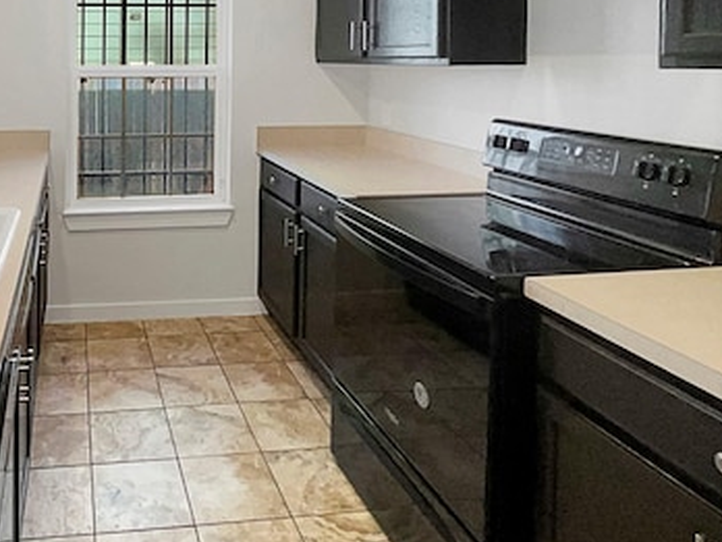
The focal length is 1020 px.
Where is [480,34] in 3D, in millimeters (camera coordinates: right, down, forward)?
(393, -789, 3504)

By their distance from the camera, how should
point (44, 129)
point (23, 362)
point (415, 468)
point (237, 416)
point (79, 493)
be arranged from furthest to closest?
point (44, 129)
point (237, 416)
point (79, 493)
point (415, 468)
point (23, 362)

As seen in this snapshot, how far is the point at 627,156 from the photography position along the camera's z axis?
104 inches

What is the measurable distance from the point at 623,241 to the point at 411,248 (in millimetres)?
509

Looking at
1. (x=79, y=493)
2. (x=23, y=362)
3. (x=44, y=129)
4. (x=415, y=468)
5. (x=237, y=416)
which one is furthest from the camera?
(x=44, y=129)

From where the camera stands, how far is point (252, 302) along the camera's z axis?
5454mm

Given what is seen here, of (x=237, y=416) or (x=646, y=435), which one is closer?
(x=646, y=435)

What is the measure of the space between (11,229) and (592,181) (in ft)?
5.00

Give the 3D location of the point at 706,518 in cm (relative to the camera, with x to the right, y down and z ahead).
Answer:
(51, 37, 156)

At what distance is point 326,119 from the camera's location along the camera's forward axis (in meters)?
5.34

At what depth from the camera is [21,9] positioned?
4796 mm

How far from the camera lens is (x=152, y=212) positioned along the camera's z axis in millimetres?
5173

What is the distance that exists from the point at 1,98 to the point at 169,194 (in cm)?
99

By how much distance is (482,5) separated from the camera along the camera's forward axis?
3492mm

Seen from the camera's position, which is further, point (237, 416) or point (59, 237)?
point (59, 237)

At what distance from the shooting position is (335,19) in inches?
188

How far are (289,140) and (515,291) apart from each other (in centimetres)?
332

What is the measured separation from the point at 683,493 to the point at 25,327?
161 centimetres

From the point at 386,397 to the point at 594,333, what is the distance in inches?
41.4

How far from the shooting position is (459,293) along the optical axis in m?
2.28

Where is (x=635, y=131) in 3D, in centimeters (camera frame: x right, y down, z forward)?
(75, -38, 293)

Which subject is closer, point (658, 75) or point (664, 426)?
point (664, 426)

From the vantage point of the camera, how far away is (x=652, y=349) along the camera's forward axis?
1.67m
